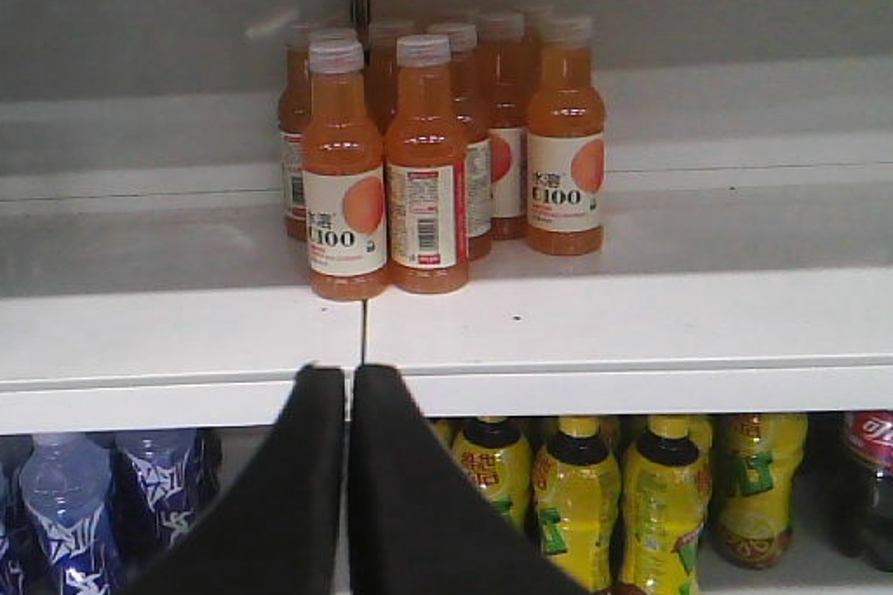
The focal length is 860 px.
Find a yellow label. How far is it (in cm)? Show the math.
Pixel: (577, 496)
Edges: (539, 517), (613, 524)
Apparent span = sqrt((613 - 539)^2 + (524 - 517)^2) = 74 px
True span: about 5.7 cm
Depth = focal length * true span / apparent span = 860 * 5.7 / 74 = 66.2 cm
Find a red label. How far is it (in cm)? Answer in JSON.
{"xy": [874, 432], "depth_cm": 73.0}
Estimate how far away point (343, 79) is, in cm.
62.5
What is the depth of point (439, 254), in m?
0.66
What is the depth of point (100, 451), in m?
0.72
